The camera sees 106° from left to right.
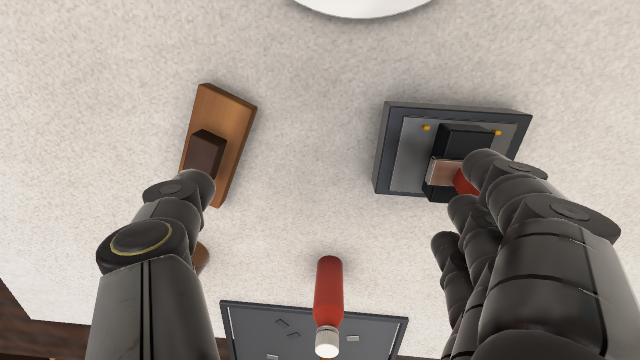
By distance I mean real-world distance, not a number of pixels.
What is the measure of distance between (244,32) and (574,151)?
34.9 cm

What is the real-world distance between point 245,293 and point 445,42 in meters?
0.41

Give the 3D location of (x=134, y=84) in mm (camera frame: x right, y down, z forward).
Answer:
(-190, -98, 248)

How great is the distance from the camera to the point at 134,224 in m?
0.10

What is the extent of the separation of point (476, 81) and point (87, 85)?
0.39 m

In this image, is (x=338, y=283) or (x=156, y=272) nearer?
(x=156, y=272)

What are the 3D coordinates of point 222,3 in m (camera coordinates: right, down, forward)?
(-0.085, -0.155, 0.213)

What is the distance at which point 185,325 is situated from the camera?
0.07 meters

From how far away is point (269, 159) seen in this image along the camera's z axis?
0.28m

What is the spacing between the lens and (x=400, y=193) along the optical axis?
0.823ft

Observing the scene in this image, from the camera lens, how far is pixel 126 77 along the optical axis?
24.6 centimetres

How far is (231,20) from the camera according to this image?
218 mm

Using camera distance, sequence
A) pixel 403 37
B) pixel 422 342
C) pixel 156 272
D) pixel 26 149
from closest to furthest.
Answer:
pixel 156 272, pixel 403 37, pixel 26 149, pixel 422 342

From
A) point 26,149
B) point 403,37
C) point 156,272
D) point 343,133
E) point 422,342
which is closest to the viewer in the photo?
point 156,272

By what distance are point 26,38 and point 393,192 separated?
1.283 feet

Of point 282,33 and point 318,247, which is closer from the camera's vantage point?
point 282,33

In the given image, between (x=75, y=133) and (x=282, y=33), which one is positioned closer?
(x=282, y=33)

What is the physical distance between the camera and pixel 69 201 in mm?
321

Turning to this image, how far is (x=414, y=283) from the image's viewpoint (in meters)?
0.35

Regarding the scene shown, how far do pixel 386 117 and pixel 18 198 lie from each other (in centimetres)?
48.2

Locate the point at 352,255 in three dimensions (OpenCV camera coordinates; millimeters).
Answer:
(44, 103, 331)

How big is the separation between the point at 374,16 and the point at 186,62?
18.0 centimetres

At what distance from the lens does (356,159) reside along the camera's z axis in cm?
26.9
